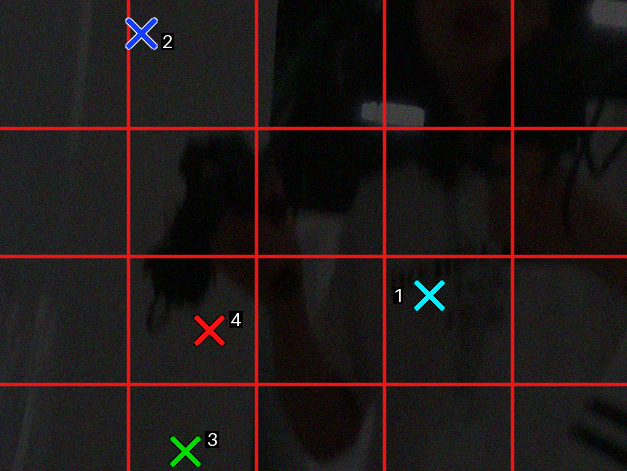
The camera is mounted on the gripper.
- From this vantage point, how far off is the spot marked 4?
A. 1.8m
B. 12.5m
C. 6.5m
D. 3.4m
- A. 1.8m
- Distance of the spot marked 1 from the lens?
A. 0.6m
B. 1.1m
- B. 1.1m
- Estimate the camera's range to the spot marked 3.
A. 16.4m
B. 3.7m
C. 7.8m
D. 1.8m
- D. 1.8m
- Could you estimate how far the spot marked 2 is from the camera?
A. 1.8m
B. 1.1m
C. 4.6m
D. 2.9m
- A. 1.8m
